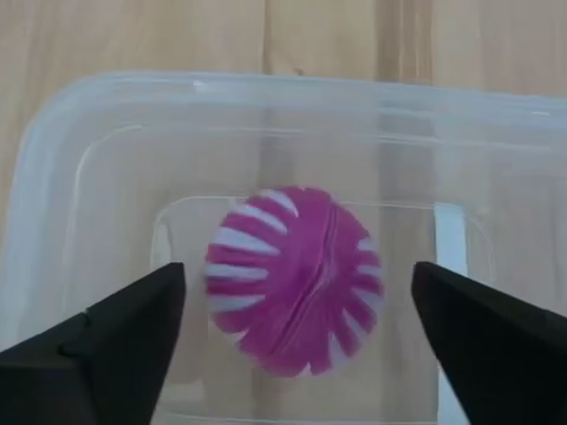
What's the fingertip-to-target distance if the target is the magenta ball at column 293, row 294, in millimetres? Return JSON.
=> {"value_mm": 6}
